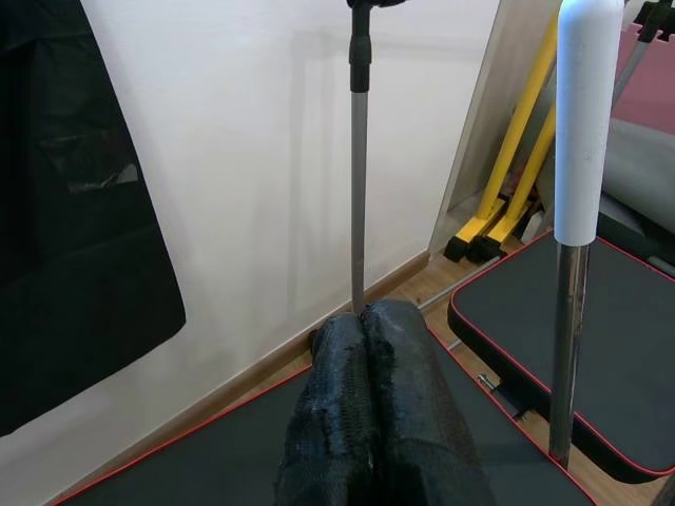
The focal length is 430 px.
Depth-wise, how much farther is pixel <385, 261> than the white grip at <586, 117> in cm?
80.1 centimeters
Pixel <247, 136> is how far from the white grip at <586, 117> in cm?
44.0 centimeters
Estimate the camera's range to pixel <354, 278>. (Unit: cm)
70.9 centimeters
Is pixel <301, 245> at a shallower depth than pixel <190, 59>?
No
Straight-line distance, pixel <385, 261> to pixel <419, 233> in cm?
11.3 centimeters
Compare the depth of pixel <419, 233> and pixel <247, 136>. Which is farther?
Pixel <419, 233>
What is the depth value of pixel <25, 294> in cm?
39.7 centimeters
